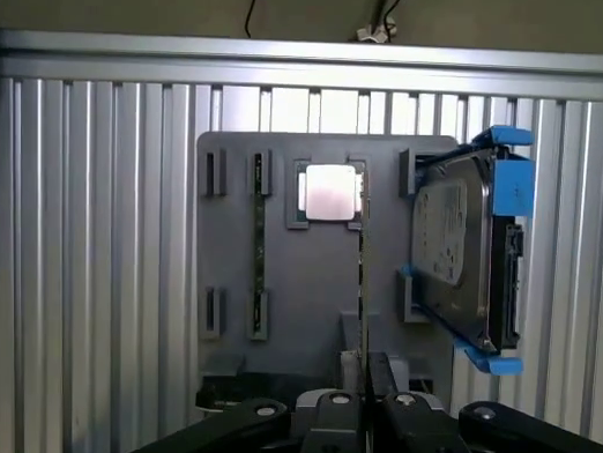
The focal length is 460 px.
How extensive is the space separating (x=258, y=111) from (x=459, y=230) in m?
0.196

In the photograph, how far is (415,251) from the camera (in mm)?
339

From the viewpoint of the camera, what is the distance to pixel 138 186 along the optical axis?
37.3 centimetres

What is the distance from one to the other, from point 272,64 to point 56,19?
3.541 ft

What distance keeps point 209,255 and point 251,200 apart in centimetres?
5.6

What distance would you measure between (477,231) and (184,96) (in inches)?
10.14

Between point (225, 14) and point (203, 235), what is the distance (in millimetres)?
968

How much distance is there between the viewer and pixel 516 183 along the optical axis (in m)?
0.205

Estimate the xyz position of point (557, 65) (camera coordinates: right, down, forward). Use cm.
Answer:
(20.8, -13.1, 35.8)

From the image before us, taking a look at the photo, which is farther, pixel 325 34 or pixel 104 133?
pixel 325 34

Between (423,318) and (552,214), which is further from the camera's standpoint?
(552,214)

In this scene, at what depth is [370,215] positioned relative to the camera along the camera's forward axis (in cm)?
36.1

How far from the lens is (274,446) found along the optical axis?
0.096 m

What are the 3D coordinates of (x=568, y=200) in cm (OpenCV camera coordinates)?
(22.0, -2.1, 36.1)

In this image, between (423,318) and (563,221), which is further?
(563,221)

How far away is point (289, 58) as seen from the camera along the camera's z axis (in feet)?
1.203

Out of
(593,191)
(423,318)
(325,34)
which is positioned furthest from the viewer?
(325,34)

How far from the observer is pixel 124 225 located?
1.228 ft

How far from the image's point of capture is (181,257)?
1.225 ft

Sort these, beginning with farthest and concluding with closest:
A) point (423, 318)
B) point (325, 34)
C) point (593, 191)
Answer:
point (325, 34)
point (593, 191)
point (423, 318)

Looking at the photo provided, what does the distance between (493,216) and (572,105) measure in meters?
0.219

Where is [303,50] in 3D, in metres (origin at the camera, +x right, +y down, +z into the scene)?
(0.002, -0.141, 0.364)

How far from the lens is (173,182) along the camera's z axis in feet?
1.222
